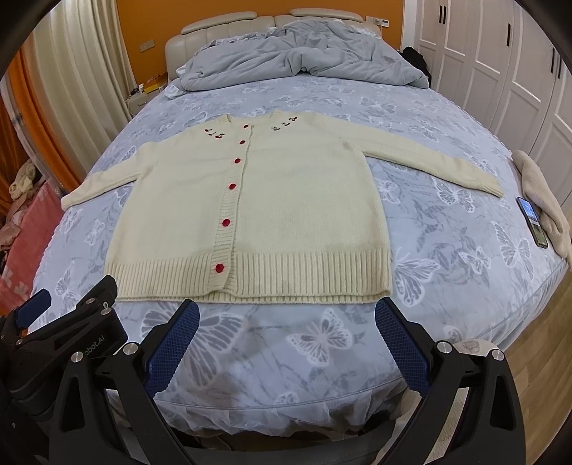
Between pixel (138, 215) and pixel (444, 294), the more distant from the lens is pixel (138, 215).
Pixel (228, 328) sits 24.8 centimeters from the camera.
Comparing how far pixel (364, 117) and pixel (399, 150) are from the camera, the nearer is pixel (399, 150).
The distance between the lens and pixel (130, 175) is 45.4 centimeters.
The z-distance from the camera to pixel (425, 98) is 75.6 centimeters.
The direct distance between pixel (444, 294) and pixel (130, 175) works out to 70.6 centimeters.
